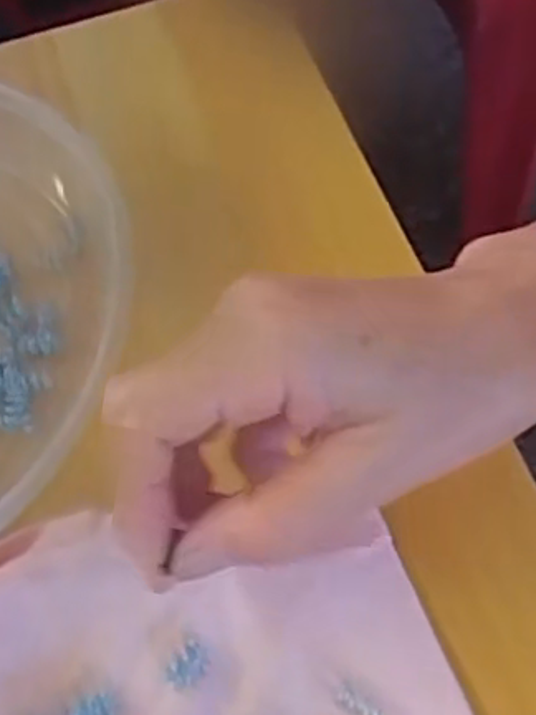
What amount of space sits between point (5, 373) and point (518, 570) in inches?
7.21

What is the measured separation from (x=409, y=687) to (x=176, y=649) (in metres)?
0.068

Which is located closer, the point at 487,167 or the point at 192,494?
the point at 192,494

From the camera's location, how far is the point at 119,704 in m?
0.284

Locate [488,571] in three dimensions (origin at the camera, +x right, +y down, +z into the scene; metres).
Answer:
(0.066, 0.064, 0.308)

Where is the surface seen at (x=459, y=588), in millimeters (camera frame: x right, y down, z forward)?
(57, 69, 307)

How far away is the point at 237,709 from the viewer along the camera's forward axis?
0.283m

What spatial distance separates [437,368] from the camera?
0.257 meters

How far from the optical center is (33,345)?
35.1 centimetres

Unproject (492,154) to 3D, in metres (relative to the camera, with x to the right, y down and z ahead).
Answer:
(0.206, -0.189, 0.914)

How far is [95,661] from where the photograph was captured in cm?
28.7

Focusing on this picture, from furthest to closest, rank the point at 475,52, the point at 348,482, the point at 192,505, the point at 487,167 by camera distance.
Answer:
the point at 487,167 > the point at 475,52 > the point at 192,505 > the point at 348,482

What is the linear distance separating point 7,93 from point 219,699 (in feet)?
0.804

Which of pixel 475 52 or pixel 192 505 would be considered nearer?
pixel 192 505

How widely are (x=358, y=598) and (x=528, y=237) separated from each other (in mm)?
120

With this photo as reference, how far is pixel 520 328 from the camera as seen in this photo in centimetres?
26.6

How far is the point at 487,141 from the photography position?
0.904 meters

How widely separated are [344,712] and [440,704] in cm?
2.7

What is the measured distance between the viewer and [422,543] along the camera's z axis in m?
0.311

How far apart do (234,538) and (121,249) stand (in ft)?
0.390

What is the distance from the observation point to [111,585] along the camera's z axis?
0.295 metres

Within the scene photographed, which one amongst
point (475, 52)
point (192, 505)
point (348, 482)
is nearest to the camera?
point (348, 482)
